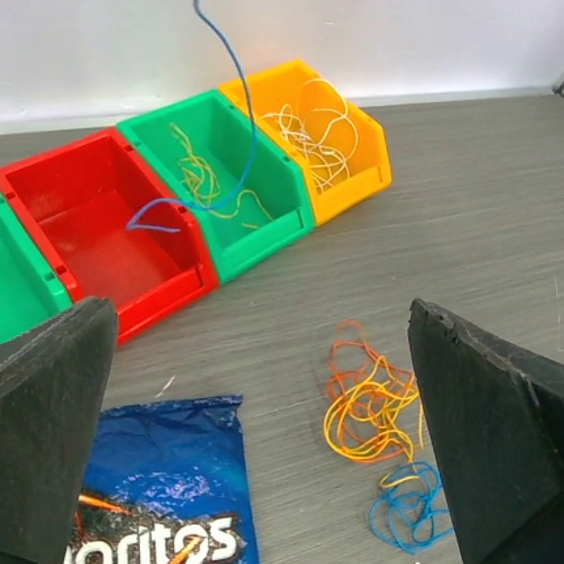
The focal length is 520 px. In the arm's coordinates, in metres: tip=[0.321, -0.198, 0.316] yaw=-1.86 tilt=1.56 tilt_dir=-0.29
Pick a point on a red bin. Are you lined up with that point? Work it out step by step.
Red bin: pixel (102, 217)
Spot straight below the gripper: (205, 517)
Gap right in the image ≈ -0.123 m
Gap up in the image ≈ 0.274 m
Image right, in the arm's axes = (cos(yaw), sin(yaw)) = (cos(-1.86), sin(-1.86)) = (-0.285, -0.958)
Image up, in the arm's axes = (-sin(yaw), cos(yaw)) = (0.958, -0.285)
Move = gap right × image right + gap up × image up = -0.123 × (-0.285, -0.958) + 0.274 × (0.958, -0.285) = (0.298, 0.040) m
New position = tip + move = (0.321, -0.198) + (0.298, 0.040) = (0.619, -0.158) m
Length of the move = √(0.298² + 0.040²) = 0.301 m
Lined up (within 0.02 m)? 0.301 ≥ 0.02, so no
